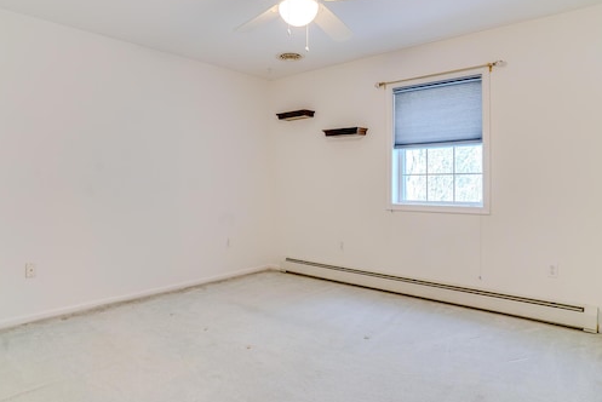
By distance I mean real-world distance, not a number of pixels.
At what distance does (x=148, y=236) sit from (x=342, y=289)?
2.16m

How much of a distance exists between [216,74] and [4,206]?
2.63 meters

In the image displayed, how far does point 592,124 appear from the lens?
317 cm

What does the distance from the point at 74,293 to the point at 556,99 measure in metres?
4.50

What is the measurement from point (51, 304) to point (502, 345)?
363cm

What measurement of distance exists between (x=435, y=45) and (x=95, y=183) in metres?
3.59

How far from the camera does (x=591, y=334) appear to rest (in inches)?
123

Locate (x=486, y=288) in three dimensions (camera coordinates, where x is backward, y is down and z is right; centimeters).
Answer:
(-371, 80, 170)

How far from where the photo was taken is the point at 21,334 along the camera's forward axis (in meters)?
2.94

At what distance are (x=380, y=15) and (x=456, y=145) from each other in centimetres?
149

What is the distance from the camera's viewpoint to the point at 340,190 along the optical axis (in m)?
4.72

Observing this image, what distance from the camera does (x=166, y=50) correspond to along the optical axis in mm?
4044

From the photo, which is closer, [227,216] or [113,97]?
[113,97]

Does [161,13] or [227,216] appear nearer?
[161,13]

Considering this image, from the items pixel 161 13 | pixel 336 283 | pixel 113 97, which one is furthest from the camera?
pixel 336 283

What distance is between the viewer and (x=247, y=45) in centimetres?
390

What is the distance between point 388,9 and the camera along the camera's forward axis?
3.10 m

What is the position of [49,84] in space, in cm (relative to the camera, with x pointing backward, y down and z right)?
(-327, -102, -219)

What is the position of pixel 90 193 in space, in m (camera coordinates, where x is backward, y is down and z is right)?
(-3.58, -0.08, -1.97)

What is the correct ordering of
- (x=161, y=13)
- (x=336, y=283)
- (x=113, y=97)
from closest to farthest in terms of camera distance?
(x=161, y=13) < (x=113, y=97) < (x=336, y=283)

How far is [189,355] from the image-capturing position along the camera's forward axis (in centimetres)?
266

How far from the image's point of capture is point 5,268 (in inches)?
121
